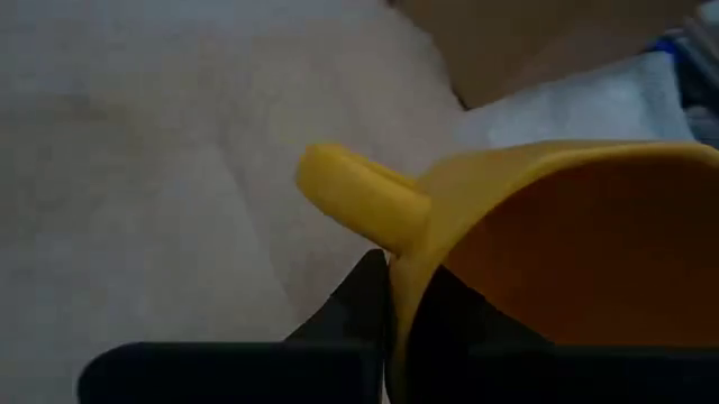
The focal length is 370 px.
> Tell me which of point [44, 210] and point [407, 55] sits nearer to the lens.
Point [44, 210].
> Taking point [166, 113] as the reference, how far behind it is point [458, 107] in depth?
About 12.1 cm.
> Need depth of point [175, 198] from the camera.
About 16.0 cm.
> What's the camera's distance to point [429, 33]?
About 31.6 cm.
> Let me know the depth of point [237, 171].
About 18.1 cm.
